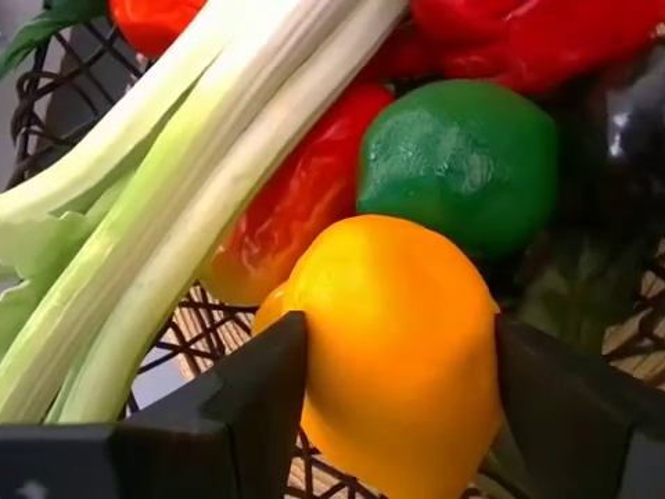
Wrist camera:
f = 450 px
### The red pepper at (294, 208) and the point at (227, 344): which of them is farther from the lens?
the point at (227, 344)

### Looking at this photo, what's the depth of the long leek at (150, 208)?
14.5 centimeters

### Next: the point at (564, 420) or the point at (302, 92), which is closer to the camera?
the point at (564, 420)

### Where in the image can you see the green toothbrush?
There isn't a green toothbrush in this view.

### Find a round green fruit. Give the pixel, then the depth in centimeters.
(459, 158), 13.2 centimeters

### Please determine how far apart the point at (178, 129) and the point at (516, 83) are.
11.2 centimeters

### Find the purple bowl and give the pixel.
This image doesn't seem to have a purple bowl in it.

